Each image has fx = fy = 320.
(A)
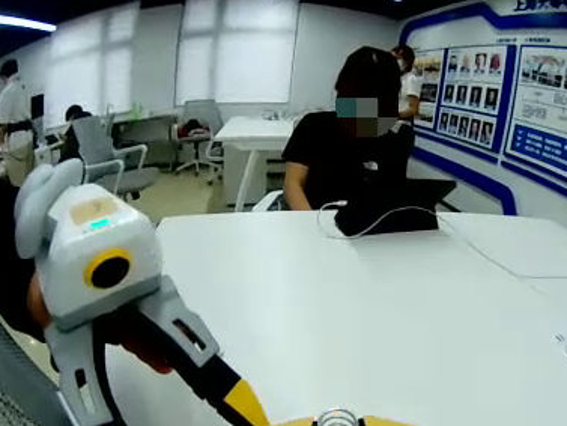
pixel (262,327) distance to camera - 1.1 ft
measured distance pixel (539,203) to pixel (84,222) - 9.0 ft
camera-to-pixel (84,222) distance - 0.4 ft
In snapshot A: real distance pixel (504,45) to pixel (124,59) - 15.3 ft
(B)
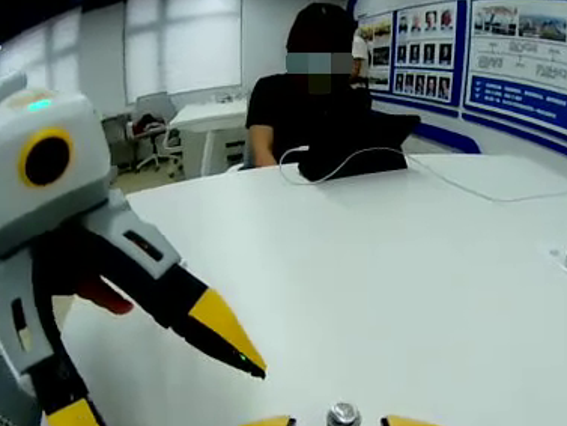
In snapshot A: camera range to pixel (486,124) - 8.3 ft
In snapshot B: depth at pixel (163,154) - 13.1 ft
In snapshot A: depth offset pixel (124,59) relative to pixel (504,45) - 5.6 ft
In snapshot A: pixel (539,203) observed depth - 6.3 ft
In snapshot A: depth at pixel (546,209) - 6.1 ft
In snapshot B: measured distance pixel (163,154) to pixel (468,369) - 14.1 ft
